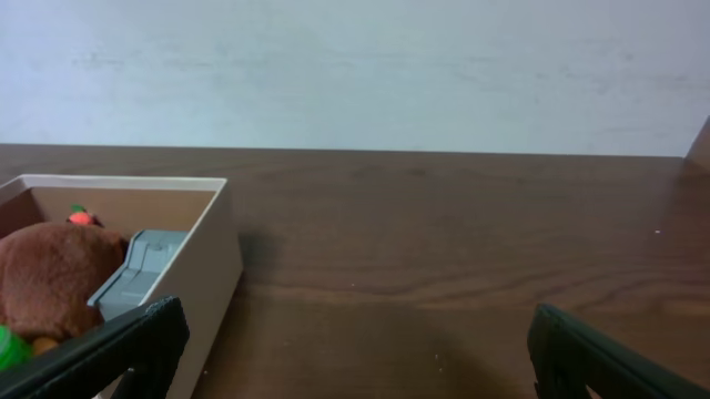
How far would my fingertips travel in a straight line to get to the box located at (137,204)? Reply in plain English.
Around 29 centimetres, I'd say.
Is the brown furry toy located at (60,256) leftwards compared to the claw? Reply YES or NO.
YES
The brown furry toy located at (60,256): still ahead of the fingertips after they advance 20 centimetres in the direction they face? Reply YES or NO.
NO
